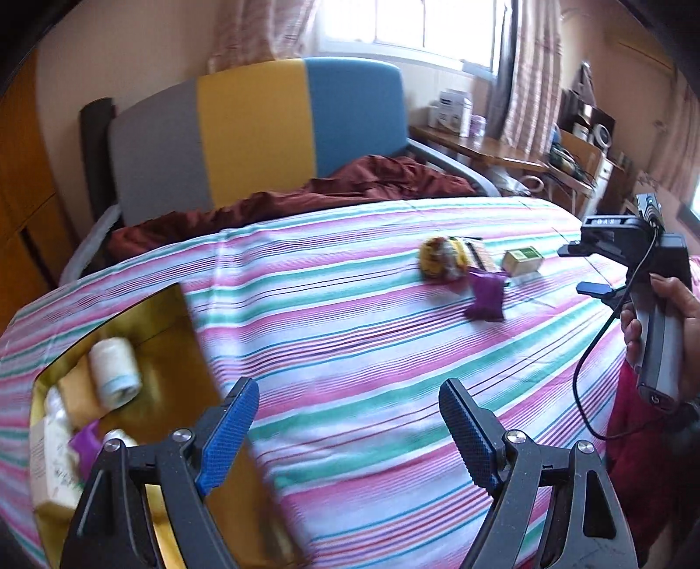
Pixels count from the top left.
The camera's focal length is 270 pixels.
### From the camera's viewpoint, is the gold box near column 174, row 332 closer in than pixel column 545, row 156?
yes

### How far into the scene is the striped bedspread near column 350, row 350, counting from the camera?
about 0.252 m

### Estimate the camera's range to pixel column 442, row 433.
about 0.193 m

### What distance separates pixel column 145, row 350 from the camera?
about 0.243 m

### Pixel column 257, row 476 is how far from the camera?
about 0.169 m

### What's the distance between the gold box near column 174, row 332 and the striped bedspread near column 350, row 350?
about 0.201 m

### Estimate, in the real 3D scene, the distance from pixel column 257, row 476 to pixel column 433, row 491.
about 0.134 m

